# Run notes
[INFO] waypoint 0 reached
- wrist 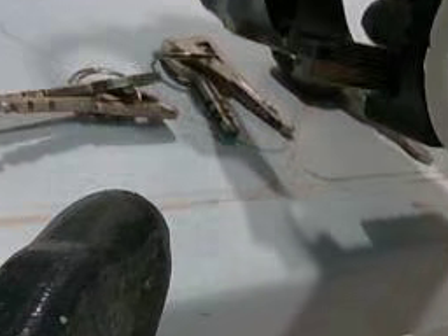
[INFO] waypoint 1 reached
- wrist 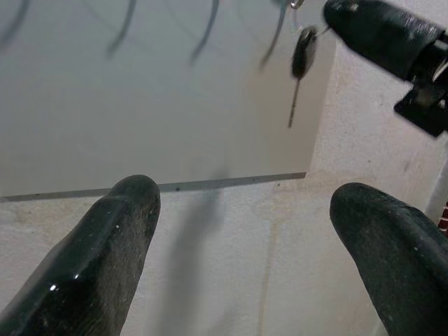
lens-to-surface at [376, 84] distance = 31.8 cm
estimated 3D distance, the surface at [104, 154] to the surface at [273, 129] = 16.1 cm
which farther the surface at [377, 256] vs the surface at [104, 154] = the surface at [104, 154]
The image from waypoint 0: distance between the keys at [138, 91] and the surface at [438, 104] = 9.2 cm
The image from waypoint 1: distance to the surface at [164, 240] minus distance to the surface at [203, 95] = 5.2 cm
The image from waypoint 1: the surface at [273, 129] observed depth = 28.9 cm
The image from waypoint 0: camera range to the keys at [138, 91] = 22.3 cm
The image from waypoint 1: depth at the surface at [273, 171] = 31.5 cm
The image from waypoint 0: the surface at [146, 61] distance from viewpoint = 24.7 cm
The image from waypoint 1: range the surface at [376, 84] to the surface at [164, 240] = 29.1 cm
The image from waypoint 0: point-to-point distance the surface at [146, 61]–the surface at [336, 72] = 7.1 cm
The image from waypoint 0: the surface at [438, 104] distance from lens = 18.0 cm
